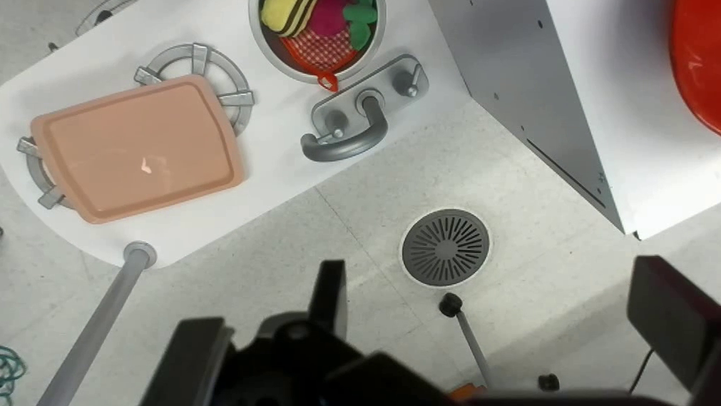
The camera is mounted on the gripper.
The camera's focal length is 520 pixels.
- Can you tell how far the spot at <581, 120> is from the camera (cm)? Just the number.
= 32.4
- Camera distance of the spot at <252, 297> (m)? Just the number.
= 1.326
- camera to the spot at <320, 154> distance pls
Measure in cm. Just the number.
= 55.8
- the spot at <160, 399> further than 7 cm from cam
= yes
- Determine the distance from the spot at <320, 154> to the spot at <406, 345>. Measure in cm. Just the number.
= 97.0
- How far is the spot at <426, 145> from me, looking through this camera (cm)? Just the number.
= 117.5
